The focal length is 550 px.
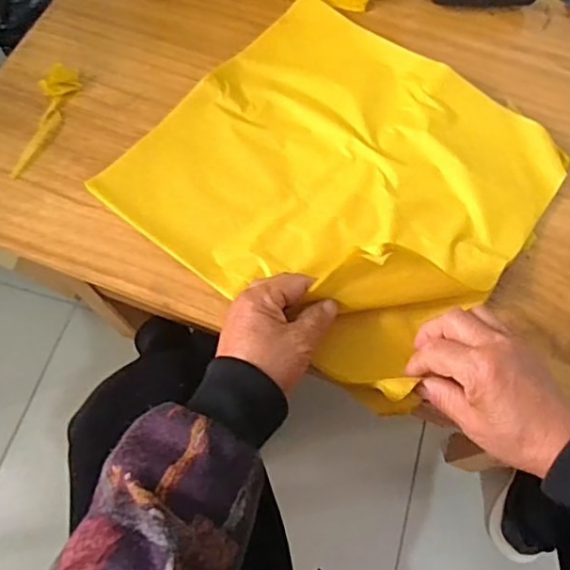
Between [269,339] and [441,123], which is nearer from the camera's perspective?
[269,339]

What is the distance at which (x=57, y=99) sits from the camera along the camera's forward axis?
51.1 centimetres

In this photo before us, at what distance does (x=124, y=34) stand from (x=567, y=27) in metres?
0.447

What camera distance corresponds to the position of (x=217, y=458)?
1.014 ft

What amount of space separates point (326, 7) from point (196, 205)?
0.246 metres

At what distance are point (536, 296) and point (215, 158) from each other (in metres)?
0.295

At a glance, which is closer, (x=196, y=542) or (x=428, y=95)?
(x=196, y=542)

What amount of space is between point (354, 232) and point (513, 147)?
6.51 inches

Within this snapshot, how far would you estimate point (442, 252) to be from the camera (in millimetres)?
443

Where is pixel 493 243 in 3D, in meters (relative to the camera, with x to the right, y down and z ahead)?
(0.172, -0.035, 0.443)

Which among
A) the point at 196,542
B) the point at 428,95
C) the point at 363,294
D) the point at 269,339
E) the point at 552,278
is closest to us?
the point at 196,542

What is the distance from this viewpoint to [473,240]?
44.5 centimetres

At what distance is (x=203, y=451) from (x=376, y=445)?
586 mm

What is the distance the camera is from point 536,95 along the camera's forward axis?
0.511m

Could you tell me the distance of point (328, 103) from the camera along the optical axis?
50.4 cm

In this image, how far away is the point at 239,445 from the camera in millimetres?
318

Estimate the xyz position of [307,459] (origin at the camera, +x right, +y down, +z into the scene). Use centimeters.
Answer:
(3.5, 26.0, 83.9)

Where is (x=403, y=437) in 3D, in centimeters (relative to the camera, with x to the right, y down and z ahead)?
(18.3, 23.2, 84.3)

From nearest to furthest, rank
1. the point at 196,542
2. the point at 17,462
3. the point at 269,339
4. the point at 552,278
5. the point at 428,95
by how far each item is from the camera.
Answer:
the point at 196,542 < the point at 269,339 < the point at 552,278 < the point at 428,95 < the point at 17,462

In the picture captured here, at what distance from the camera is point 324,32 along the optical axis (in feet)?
1.728

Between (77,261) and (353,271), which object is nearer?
(353,271)

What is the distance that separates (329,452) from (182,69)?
582mm

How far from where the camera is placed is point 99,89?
1.708 ft
